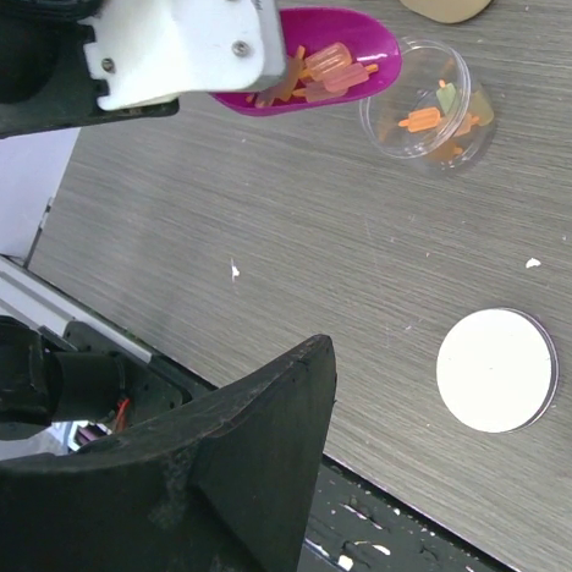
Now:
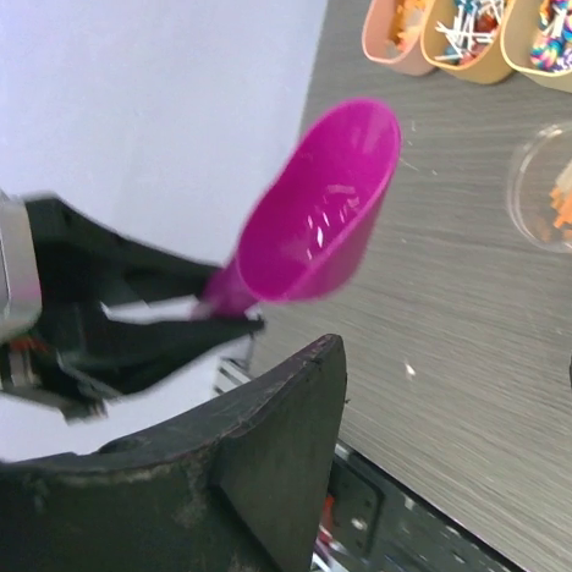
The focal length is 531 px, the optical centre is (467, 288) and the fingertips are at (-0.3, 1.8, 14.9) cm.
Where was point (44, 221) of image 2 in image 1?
out of view
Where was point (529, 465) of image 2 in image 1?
[350, 362]
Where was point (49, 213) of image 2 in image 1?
out of view
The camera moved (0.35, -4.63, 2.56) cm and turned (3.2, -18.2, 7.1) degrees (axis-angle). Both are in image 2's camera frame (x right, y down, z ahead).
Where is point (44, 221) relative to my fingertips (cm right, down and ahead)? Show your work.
In image 1: out of view, so can't triangulate
Estimated depth ≈ 20.9 cm
Right of the camera ≈ -16.9 cm
Down from the camera ≈ -2.7 cm
From the fingertips = (right, down, depth) − fingertips = (-16.9, -2.7, 20.9) − (-0.3, 1.8, 14.9) = (-16.6, -4.5, 6.0) cm
Between the fingers? no
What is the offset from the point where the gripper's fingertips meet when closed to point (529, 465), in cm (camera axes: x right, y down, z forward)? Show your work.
In image 1: (350, 362)
Lens distortion: small
Without the rotation = (350, 362) rotated by (-3.2, 18.2, -7.1) degrees = (532, 395)
Shift in y = 395 − 465 = -70 px
Pixels from centre = 395 − 288 = 107 px
Depth = (focal length × move down − pixels from centre × move ahead) ÷ shift = (531 × (-4.63) − 107 × 2.56) ÷ (-70) = (-2458.53 − 273.92) ÷ (-70) = -2732.45 ÷ (-70) = 39.0 cm
Right of the camera = (x − centre x) × depth ÷ focal length = (529 − 467) × 39.0 ÷ 531 = 4.6 cm
Down from the camera = (y − centre y) × depth ÷ focal length = (465 − 288) × 39.0 ÷ 531 = 13.0 cm
From the fingertips = (right, down, depth) − fingertips = (4.6, 13.0, 39.0) − (-0.3, 1.8, 14.9) = (4.9, 11.2, 24.1) cm
Between the fingers? no
